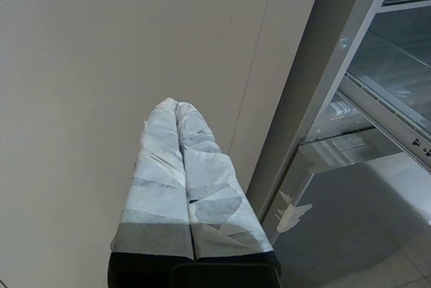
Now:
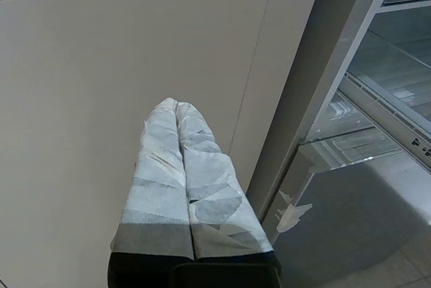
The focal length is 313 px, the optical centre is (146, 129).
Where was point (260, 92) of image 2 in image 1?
[260, 92]
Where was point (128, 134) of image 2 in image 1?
[128, 134]
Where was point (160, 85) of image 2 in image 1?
[160, 85]
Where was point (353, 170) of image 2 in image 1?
[354, 170]
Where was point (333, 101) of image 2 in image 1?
[333, 101]
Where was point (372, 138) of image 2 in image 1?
[373, 139]
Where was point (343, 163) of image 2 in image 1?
[343, 163]
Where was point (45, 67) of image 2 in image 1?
[45, 67]
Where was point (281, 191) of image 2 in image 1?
[281, 191]
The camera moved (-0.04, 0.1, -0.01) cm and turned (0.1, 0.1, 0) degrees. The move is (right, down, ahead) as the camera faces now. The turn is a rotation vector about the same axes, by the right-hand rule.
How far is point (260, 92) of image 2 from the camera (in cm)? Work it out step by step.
Match in image 1: (260, 92)
Lens distortion: small
Without the rotation = (260, 92) rotated by (-0.1, -0.1, 0) degrees = (259, 93)
Parallax in x = 259 - 260 = -1 px, too small to triangulate
Depth by eye ≈ 47.3 cm
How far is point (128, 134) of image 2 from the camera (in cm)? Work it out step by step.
Match in image 1: (128, 134)
Lens distortion: small
Without the rotation = (128, 134) rotated by (-0.1, -0.1, 0) degrees = (127, 135)
Parallax in x = 127 - 128 = -1 px, too small to triangulate
Depth by eye ≈ 45.1 cm
